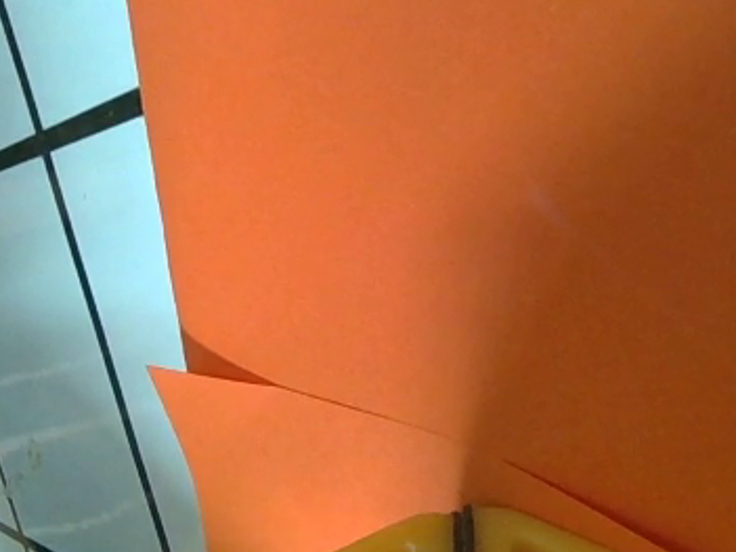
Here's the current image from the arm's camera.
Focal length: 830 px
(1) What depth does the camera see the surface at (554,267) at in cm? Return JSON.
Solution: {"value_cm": 7.5}
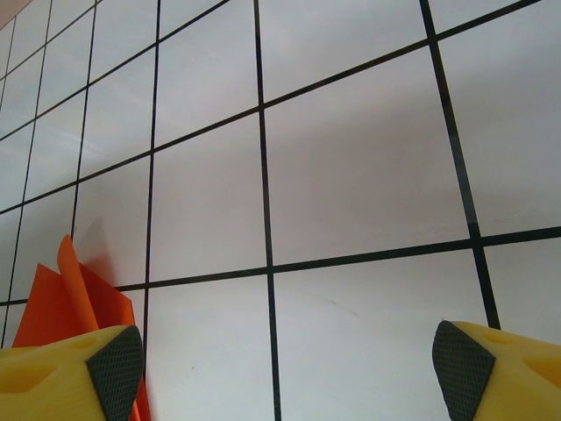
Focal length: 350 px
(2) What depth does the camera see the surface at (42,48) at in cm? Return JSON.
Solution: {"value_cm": 41.4}
